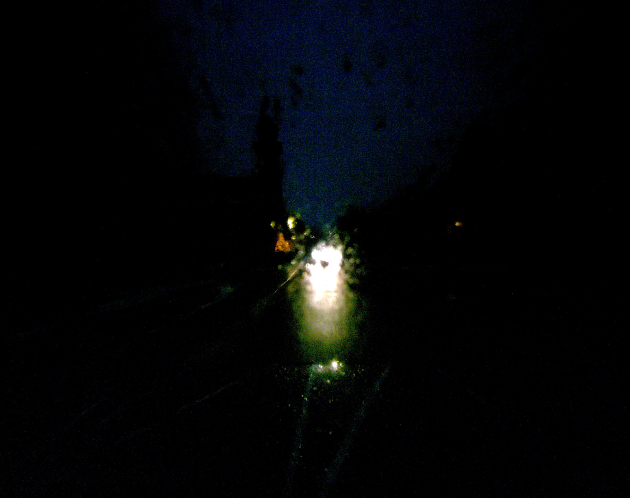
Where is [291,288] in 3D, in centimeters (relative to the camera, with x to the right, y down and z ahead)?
(-105, 158, 953)

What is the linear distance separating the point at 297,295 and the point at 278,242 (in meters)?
30.3

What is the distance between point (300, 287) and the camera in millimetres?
9614

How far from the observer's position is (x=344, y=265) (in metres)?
20.4

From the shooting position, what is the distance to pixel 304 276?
13.1 metres

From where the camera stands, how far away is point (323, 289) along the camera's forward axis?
9120mm

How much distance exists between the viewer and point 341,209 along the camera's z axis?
65892 mm

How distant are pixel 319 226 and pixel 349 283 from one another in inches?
981

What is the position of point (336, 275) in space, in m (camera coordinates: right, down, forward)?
(1.26, 1.46, 13.37)

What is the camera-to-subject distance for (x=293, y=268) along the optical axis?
17336 millimetres

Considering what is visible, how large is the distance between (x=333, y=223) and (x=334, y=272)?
52611mm

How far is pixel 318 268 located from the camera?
18.0 metres

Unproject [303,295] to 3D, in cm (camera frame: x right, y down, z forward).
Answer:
(-46, 160, 810)

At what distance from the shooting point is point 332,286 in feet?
31.8

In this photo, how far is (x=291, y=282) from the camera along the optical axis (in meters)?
11.0

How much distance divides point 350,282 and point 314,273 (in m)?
4.17
